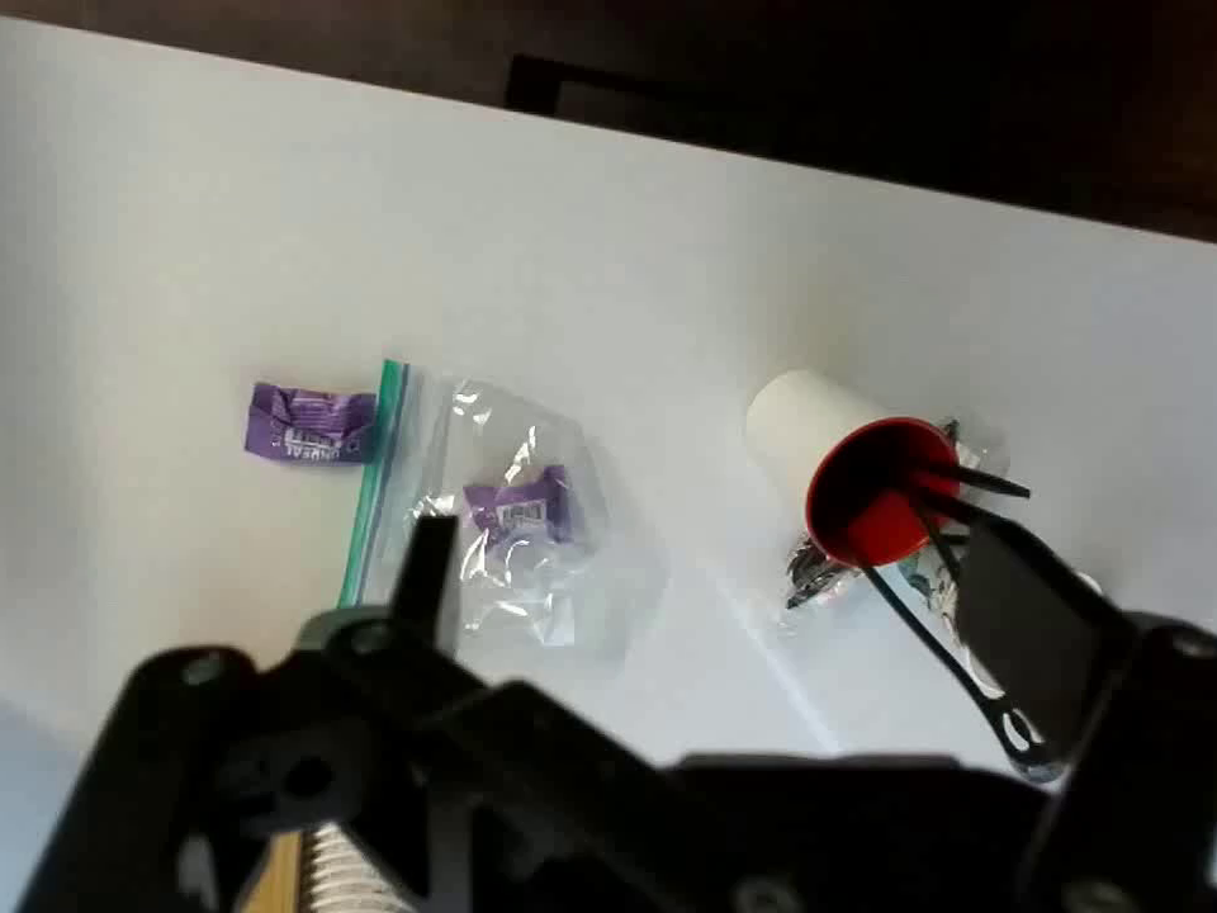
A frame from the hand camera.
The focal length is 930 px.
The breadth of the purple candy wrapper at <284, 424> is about 40 millimeters.
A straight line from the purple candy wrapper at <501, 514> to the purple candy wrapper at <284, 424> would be 138 millimeters long.
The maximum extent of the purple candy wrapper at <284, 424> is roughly 69 millimeters.
